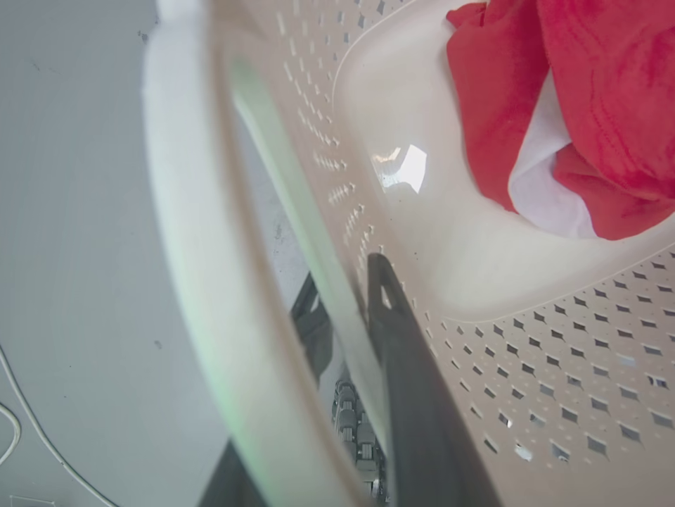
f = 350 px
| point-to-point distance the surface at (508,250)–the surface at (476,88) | 11.2 centimetres |
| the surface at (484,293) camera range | 24.8 centimetres |
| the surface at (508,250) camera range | 23.9 centimetres |
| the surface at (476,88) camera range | 20.6 centimetres |
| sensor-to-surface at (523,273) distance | 24.0 centimetres |
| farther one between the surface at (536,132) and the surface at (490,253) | The surface at (490,253) |
